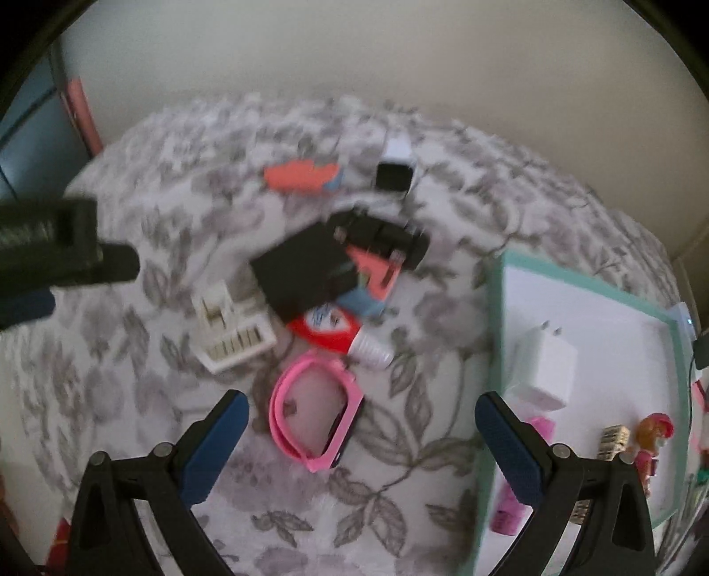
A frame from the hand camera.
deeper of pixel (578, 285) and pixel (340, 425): pixel (578, 285)
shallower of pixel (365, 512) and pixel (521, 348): pixel (365, 512)
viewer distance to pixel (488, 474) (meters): 0.12
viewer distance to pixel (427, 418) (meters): 0.15
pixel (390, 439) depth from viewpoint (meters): 0.14
